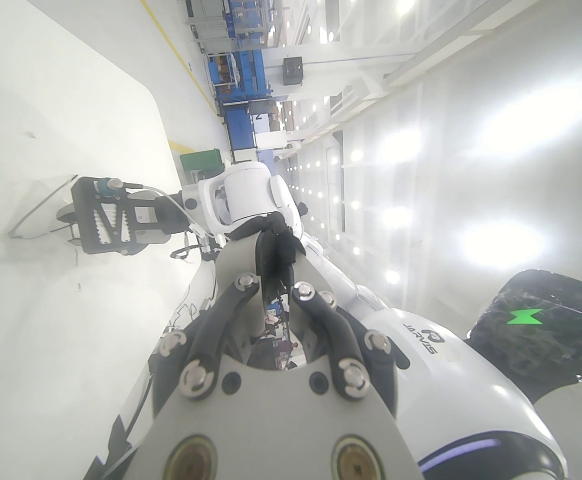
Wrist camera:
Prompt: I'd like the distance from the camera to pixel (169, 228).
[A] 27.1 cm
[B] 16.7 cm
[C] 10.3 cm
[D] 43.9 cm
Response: [A] 27.1 cm

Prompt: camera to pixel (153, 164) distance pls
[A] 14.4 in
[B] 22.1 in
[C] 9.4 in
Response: [B] 22.1 in

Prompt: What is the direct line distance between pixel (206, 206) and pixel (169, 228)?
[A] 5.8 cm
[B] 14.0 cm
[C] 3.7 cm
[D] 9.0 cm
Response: [A] 5.8 cm

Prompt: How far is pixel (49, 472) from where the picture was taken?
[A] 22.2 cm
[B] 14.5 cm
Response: [A] 22.2 cm

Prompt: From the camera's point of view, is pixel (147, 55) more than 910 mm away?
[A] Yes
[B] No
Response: [A] Yes

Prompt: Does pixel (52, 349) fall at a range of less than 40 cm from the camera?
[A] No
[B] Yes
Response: [B] Yes

